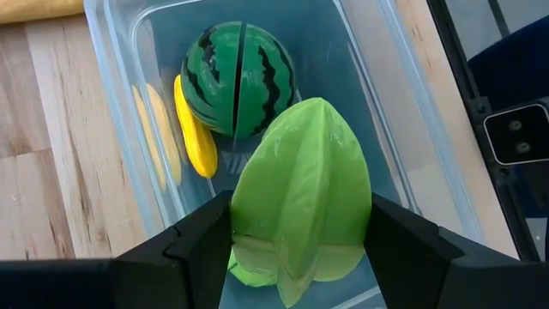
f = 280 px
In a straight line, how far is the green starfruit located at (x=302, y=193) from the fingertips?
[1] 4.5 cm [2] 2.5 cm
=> 2
